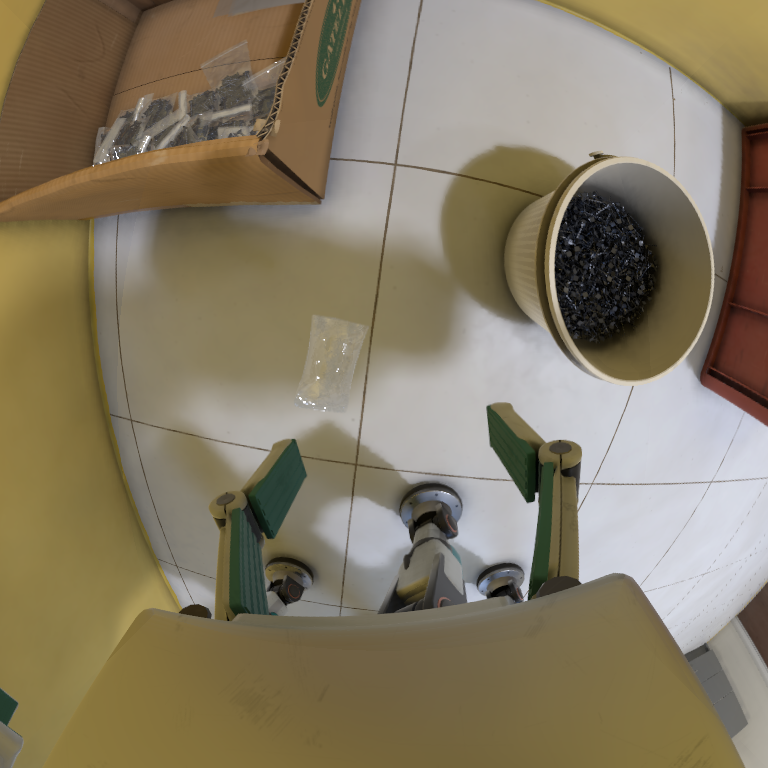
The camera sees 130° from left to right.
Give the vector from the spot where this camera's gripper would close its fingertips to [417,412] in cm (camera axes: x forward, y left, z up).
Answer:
(27.7, -4.0, -0.3)

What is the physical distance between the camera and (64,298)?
33.6 centimetres

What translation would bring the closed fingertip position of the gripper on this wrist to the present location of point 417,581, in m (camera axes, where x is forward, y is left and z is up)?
(0.124, -0.028, -0.158)

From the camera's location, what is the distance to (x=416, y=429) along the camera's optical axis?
1.495 ft

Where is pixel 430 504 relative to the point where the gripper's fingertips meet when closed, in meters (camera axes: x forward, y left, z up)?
(0.298, -0.063, -0.139)

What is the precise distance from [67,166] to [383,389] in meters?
0.569

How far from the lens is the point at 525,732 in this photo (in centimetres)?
2.2

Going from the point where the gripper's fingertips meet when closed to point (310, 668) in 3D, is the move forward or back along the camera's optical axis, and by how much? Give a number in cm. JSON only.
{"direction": "back", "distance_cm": 13.2}

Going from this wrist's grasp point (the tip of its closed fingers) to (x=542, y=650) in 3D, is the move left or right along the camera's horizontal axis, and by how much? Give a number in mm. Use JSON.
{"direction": "right", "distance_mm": 17}

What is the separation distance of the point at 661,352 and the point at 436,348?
26.6cm

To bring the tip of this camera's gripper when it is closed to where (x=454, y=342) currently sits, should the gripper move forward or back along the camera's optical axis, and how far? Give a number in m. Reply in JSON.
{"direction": "forward", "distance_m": 0.241}

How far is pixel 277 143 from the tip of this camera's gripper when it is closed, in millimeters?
206

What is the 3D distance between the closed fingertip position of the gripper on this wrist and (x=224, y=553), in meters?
0.097

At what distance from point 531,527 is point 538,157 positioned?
57.1 centimetres

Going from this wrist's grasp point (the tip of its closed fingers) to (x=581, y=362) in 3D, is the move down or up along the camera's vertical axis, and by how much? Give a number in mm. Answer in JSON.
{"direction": "up", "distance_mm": 53}

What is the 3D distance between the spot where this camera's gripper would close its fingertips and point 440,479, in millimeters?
344

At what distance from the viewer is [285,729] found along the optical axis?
0.086 ft

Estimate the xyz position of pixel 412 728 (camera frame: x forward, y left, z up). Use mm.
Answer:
(26, -3, -41)

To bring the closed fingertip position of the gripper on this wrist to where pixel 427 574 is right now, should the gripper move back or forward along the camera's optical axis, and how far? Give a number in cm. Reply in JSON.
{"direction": "forward", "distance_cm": 12.4}

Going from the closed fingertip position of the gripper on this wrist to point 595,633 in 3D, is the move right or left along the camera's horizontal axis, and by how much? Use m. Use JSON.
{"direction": "right", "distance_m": 0.025}
